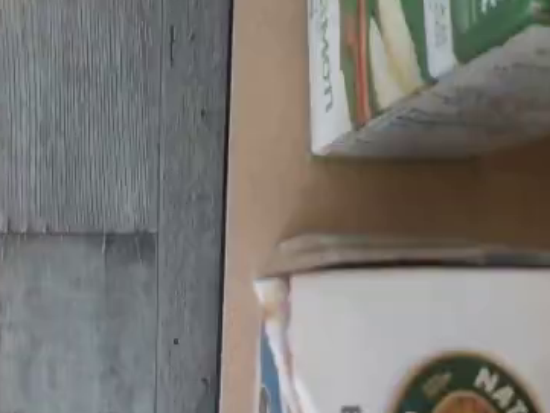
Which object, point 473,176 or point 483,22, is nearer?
point 483,22

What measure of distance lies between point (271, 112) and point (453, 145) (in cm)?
7.6

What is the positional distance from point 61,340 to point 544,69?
0.286 metres

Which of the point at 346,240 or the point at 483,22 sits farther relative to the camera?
the point at 346,240

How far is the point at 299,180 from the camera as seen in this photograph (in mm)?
329

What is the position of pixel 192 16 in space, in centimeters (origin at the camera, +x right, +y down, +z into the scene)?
(-3.7, -8.6, 41.1)

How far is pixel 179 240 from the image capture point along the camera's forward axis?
0.404m

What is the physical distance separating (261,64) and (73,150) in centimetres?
11.2

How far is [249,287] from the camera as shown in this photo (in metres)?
0.327

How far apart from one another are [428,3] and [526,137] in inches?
3.71

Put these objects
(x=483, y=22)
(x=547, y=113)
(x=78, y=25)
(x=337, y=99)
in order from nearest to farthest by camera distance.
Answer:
(x=483, y=22)
(x=547, y=113)
(x=337, y=99)
(x=78, y=25)

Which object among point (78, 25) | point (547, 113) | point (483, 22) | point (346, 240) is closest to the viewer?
point (483, 22)

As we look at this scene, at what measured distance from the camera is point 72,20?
40.6cm

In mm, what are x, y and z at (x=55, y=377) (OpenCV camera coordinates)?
(-93, 72, 396)

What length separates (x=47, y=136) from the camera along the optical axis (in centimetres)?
40.2

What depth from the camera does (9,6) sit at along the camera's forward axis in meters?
0.404

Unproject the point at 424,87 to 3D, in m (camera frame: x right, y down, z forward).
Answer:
(0.030, -0.024, 0.185)

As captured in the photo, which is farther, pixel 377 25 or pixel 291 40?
pixel 291 40

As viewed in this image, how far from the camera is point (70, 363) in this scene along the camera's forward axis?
0.397 metres

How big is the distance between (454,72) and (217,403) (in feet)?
0.868

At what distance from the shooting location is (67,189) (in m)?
0.401

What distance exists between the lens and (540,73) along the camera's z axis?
0.163m

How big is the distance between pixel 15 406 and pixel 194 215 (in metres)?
0.109
